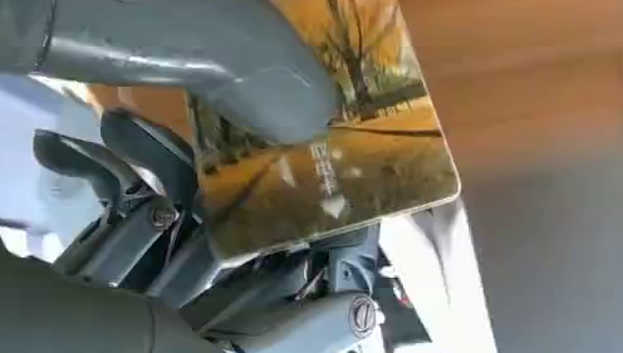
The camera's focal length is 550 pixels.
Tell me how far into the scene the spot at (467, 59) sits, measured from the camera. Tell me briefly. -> 213 mm from the camera.
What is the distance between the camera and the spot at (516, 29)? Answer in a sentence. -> The spot at (516, 29) sits about 201 mm away.
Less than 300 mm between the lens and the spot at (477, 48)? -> Yes
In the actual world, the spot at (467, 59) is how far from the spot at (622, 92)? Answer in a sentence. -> The distance is about 72 mm.
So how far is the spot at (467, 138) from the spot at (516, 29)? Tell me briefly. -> ~59 mm
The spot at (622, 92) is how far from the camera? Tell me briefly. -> 226 mm from the camera.
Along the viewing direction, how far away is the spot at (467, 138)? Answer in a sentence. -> I'd estimate 246 mm.
